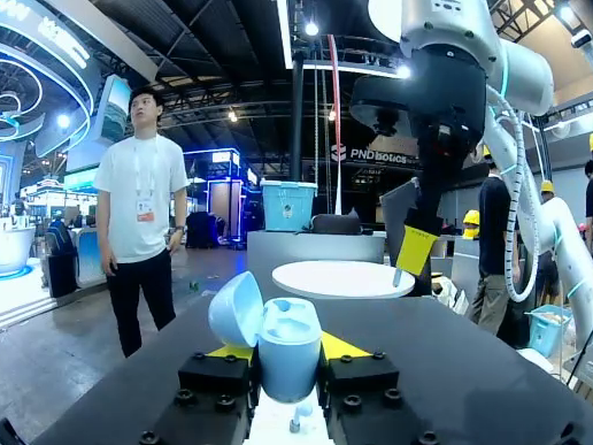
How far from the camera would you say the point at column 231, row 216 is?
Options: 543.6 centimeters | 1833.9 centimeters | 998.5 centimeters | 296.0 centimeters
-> 543.6 centimeters
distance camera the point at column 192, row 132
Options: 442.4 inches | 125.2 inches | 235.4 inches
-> 235.4 inches
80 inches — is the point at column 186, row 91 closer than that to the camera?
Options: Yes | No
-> No
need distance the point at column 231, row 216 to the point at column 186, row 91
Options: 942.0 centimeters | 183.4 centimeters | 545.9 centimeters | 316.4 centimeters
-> 316.4 centimeters
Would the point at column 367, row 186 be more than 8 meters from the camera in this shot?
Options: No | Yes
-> No
